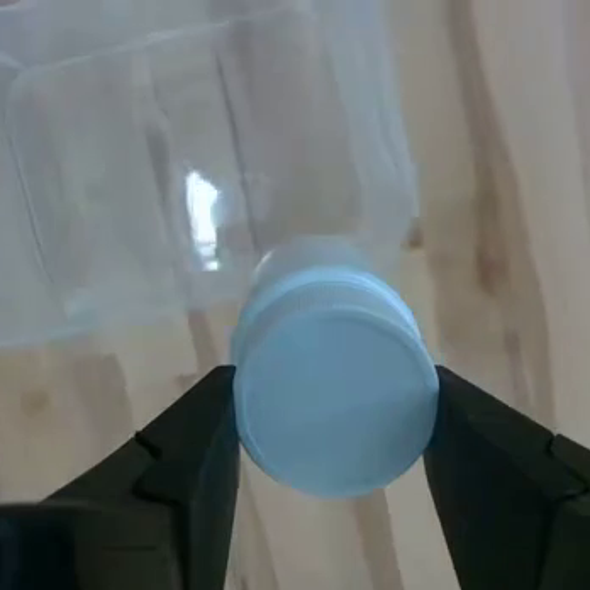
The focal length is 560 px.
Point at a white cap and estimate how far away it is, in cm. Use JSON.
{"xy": [334, 375], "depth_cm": 9.3}
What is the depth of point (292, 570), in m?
0.323
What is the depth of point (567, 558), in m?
0.066
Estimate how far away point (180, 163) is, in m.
0.281
